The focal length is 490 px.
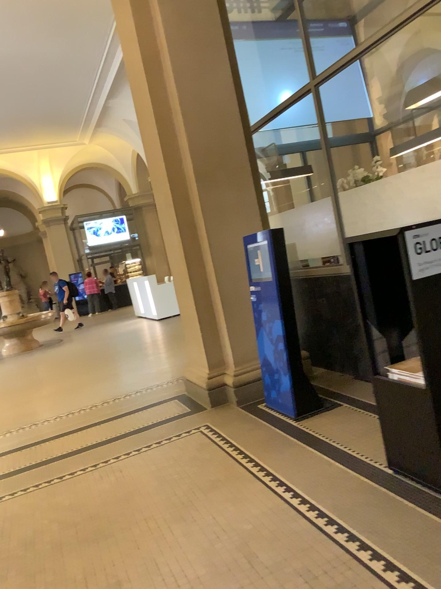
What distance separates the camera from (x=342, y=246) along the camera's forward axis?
4.07 meters

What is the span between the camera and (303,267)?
15.5 ft

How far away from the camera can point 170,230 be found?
444 cm

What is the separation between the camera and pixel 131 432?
13.2 ft

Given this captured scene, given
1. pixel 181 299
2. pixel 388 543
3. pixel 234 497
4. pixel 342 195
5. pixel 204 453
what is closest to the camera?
pixel 388 543

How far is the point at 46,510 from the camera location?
2.95 metres

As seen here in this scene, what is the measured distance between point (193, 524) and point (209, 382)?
2.01 metres

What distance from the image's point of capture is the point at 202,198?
420cm

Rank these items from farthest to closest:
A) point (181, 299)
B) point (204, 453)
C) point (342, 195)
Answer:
point (181, 299) > point (342, 195) > point (204, 453)

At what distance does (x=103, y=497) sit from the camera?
295 cm

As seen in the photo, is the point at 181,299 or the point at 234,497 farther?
the point at 181,299

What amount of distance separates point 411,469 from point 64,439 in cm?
297

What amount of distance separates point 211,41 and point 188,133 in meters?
0.83

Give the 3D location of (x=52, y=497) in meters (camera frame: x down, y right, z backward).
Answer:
(1.31, -1.08, -3.13)

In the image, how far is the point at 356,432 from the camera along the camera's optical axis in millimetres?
3109

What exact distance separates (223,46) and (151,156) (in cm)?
113

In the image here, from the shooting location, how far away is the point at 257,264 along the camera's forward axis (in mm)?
3658

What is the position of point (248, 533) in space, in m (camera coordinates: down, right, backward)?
(1.12, 0.12, -2.26)

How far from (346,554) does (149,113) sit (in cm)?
378

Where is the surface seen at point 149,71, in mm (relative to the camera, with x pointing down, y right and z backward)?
(-1946, -634, -4281)

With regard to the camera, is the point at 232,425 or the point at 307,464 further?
the point at 232,425

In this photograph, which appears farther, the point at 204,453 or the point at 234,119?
the point at 234,119

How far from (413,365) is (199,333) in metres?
2.39
